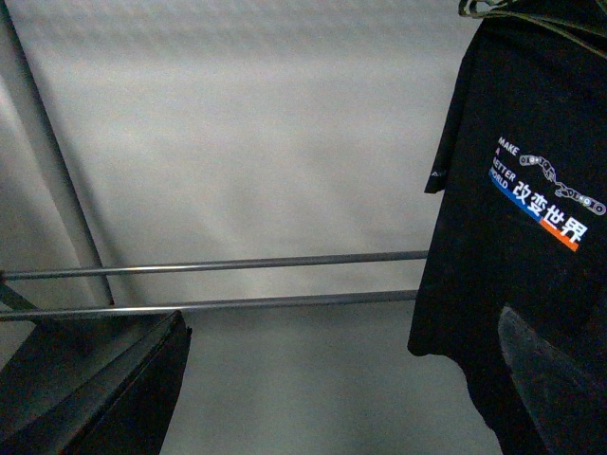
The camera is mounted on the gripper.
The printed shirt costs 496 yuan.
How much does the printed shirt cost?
496 yuan
Which is nearer in depth, the spot at pixel (462, 161) or the spot at pixel (527, 131)?
spot at pixel (527, 131)
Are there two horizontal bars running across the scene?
Yes, two thin metal bars run across it, one above the other.
Now determine: the spot at pixel (19, 68) or the black T-shirt at (530, 236), which is farther from the camera?
spot at pixel (19, 68)
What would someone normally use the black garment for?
Wearing on the upper body
Is the spot at pixel (545, 410) less than 4 centimetres out from the lens?
no
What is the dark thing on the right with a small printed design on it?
It looks like a black T-shirt.
